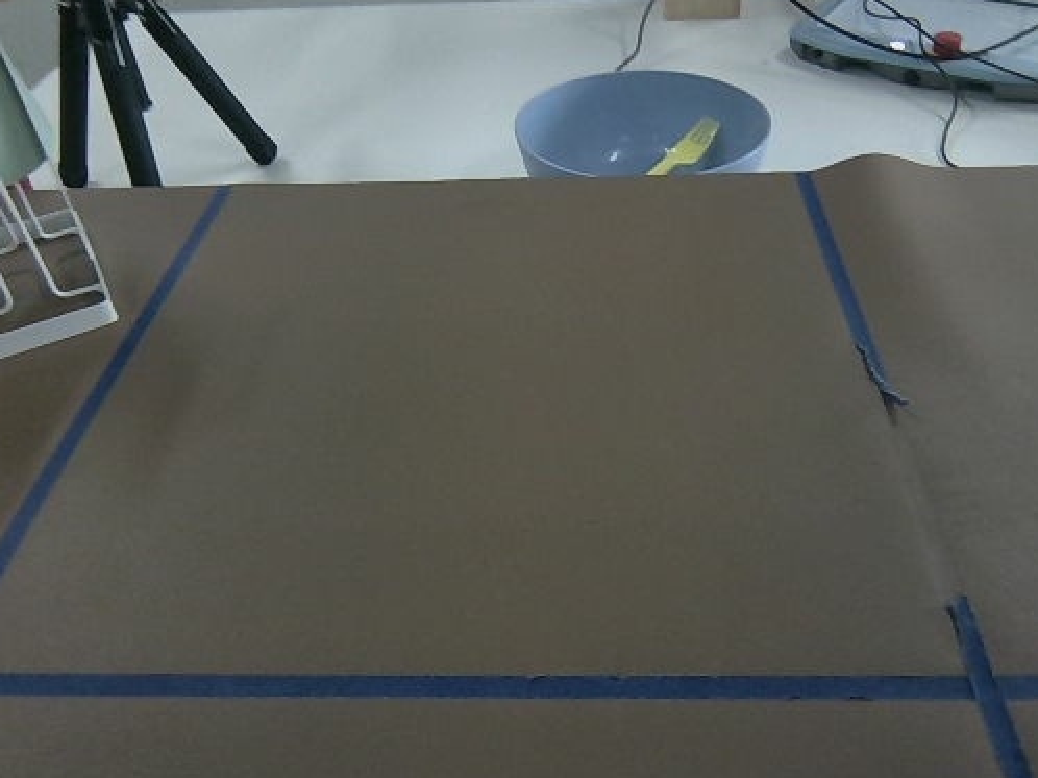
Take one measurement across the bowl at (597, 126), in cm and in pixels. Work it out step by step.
Real size ≈ 19.5 cm
Edges: (515, 124), (770, 124)
Apparent size = 770 - 515 = 255 px
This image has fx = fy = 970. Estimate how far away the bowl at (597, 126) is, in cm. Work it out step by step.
Distance = focal length * real size / apparent size = 970 * 19.5 / 255 = 74.2 cm
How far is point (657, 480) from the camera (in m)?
0.438
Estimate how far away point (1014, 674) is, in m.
0.355
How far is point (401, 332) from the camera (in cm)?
53.4
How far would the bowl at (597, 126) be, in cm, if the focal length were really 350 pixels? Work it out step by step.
Distance = focal length * real size / apparent size = 350 * 19.5 / 255 = 26.8 cm
